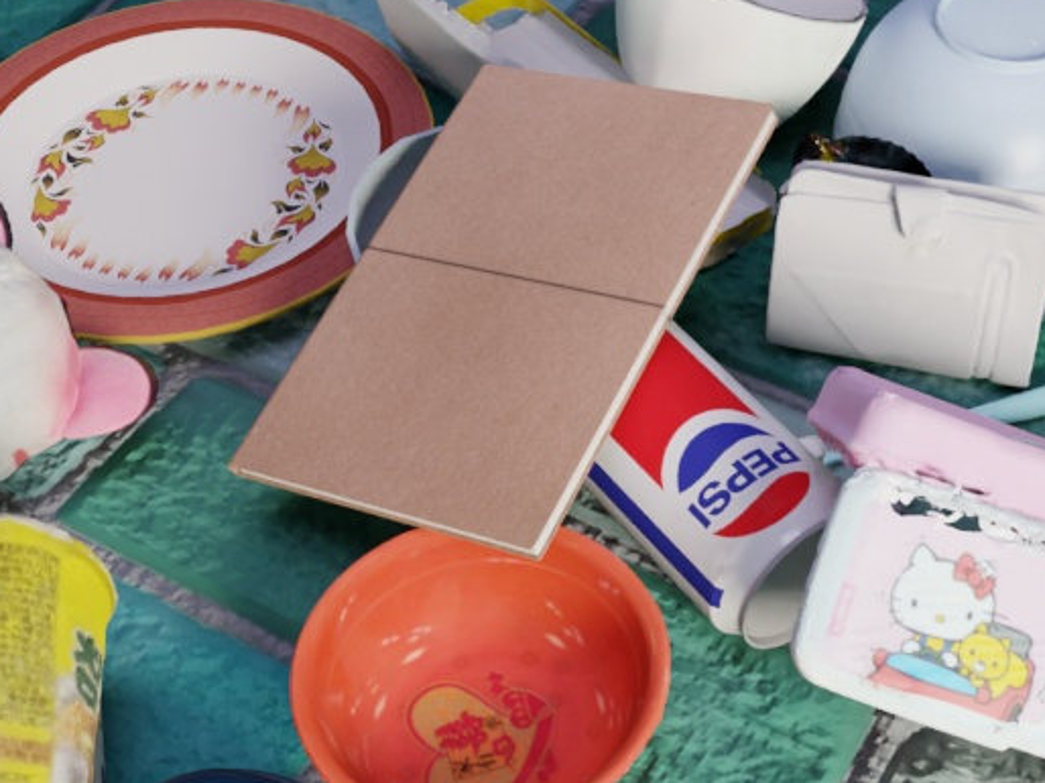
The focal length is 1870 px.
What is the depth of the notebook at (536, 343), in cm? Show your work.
Endpoints: (620, 83), (384, 516)
Physical size: about 19.0 cm
Apparent size = sqrt((620 - 384)^2 + (516 - 83)^2) = 493 px
Distance = focal length * physical size / apparent size = 1870 * 19.0 / 493 = 72.1 cm
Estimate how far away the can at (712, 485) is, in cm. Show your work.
Endpoints: (672, 323), (784, 645)
Physical size: about 12.8 cm
Apparent size = sqrt((784 - 672)^2 + (645 - 323)^2) = 341 px
Distance = focal length * physical size / apparent size = 1870 * 12.8 / 341 = 70.2 cm
